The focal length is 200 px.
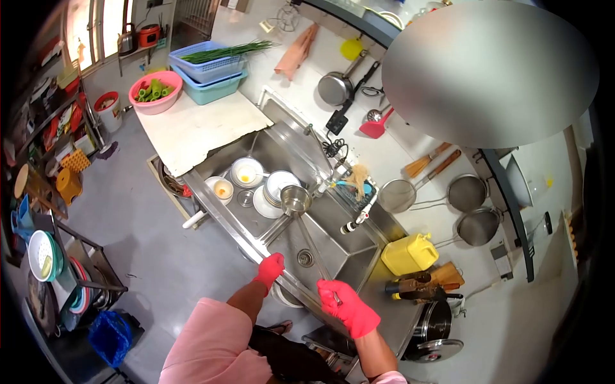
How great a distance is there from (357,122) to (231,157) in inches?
29.97

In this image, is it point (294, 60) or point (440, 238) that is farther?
point (440, 238)

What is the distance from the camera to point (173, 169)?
73.1 cm

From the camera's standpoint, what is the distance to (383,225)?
1.028 meters

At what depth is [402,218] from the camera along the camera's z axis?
3.467ft

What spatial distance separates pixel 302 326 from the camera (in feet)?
4.432

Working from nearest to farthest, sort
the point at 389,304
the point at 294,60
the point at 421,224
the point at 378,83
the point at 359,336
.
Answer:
1. the point at 359,336
2. the point at 378,83
3. the point at 294,60
4. the point at 389,304
5. the point at 421,224

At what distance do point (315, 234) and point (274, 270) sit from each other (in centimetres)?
57.2

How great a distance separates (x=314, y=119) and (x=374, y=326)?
0.917m

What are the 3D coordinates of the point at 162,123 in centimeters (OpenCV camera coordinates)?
(-73.3, -37.8, 81.6)

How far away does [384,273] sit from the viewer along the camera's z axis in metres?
0.941

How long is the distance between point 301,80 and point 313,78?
7.2cm

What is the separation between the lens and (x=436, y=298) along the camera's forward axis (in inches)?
34.83

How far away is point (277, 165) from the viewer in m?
1.186

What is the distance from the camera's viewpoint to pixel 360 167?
0.911 metres

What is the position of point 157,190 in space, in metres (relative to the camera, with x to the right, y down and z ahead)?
(-1.186, -0.031, 1.340)

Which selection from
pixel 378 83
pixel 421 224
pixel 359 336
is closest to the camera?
pixel 359 336

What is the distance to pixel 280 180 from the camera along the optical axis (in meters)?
1.052

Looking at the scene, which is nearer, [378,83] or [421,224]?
[378,83]

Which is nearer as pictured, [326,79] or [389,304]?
[326,79]

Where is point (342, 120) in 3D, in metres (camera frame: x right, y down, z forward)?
(0.199, -0.340, 0.851)

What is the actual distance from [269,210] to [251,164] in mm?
284

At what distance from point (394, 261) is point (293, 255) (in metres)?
0.583
